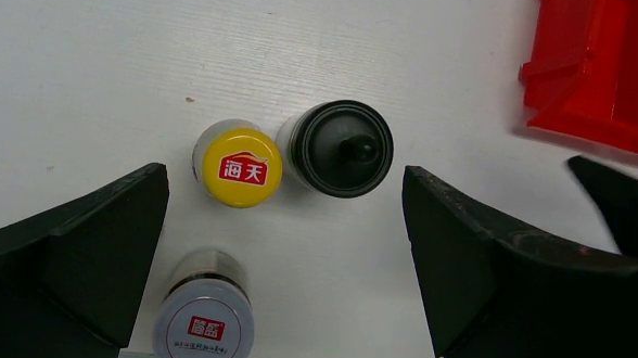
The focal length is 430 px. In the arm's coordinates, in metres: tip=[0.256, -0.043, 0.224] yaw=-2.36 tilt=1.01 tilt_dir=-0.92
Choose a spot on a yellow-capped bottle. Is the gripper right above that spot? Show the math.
Yellow-capped bottle: at (239, 167)
Spot straight below the gripper: (272, 174)
Offset right in the image ~ -0.013 m
Offset up in the image ~ 0.002 m
Image right, in the arm's axes = (cos(yaw), sin(yaw)) = (cos(-2.36), sin(-2.36)) = (-0.710, -0.704)
Image up, in the arm's axes = (-sin(yaw), cos(yaw)) = (0.704, -0.710)
Move = offset right * image right + offset up * image up = -0.013 * (-0.710, -0.704) + 0.002 * (0.704, -0.710) = (0.011, 0.008) m
Target = tip + move = (0.256, -0.043) + (0.011, 0.008) = (0.267, -0.035) m
Length of the move = sqrt(0.011**2 + 0.008**2) = 0.014 m
Lined up (within 0.02 m)? 0.014 < 0.02, so yes
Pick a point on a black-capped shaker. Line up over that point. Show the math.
Black-capped shaker: at (339, 149)
Spot straight below the gripper: (272, 174)
Offset right in the image ~ 0.051 m
Offset up in the image ~ 0.014 m
Image right, in the arm's axes = (cos(yaw), sin(yaw)) = (cos(-2.36), sin(-2.36)) = (-0.710, -0.704)
Image up, in the arm's axes = (-sin(yaw), cos(yaw)) = (0.704, -0.710)
Move = offset right * image right + offset up * image up = 0.051 * (-0.710, -0.704) + 0.014 * (0.704, -0.710) = (-0.026, -0.046) m
Target = tip + move = (0.256, -0.043) + (-0.026, -0.046) = (0.230, -0.089) m
Length of the move = sqrt((-0.026)**2 + (-0.046)**2) = 0.053 m
Already lined up (within 0.02 m)? 0.053 >= 0.02, so no
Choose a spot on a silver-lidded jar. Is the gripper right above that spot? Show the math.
Silver-lidded jar: at (205, 330)
Spot straight below the gripper: (272, 174)
Offset right in the image ~ -0.025 m
Offset up in the image ~ -0.093 m
Image right, in the arm's axes = (cos(yaw), sin(yaw)) = (cos(-2.36), sin(-2.36)) = (-0.710, -0.704)
Image up, in the arm's axes = (-sin(yaw), cos(yaw)) = (0.704, -0.710)
Move = offset right * image right + offset up * image up = -0.025 * (-0.710, -0.704) + (-0.093) * (0.704, -0.710) = (-0.048, 0.084) m
Target = tip + move = (0.256, -0.043) + (-0.048, 0.084) = (0.208, 0.041) m
Length of the move = sqrt((-0.048)**2 + 0.084**2) = 0.097 m
Lined up (within 0.02 m)? 0.097 >= 0.02, so no
